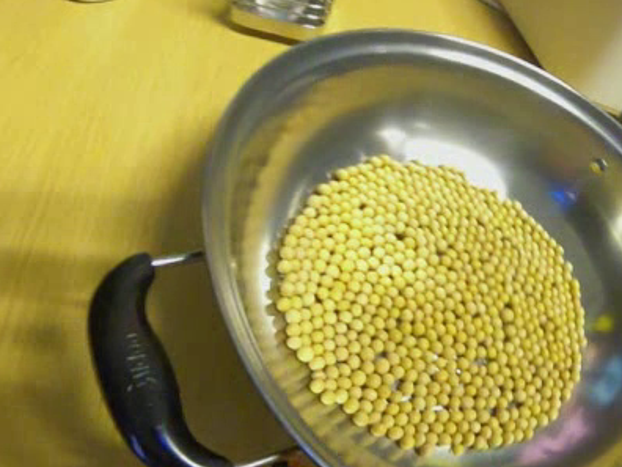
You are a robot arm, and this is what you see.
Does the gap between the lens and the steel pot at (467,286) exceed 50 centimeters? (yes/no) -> no
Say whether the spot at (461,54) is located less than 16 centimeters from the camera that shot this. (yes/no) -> no
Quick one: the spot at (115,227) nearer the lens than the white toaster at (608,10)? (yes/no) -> yes
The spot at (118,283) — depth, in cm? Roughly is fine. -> 15 centimeters
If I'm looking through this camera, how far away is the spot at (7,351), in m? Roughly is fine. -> 0.18 meters
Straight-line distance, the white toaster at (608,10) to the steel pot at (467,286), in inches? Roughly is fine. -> 13 inches
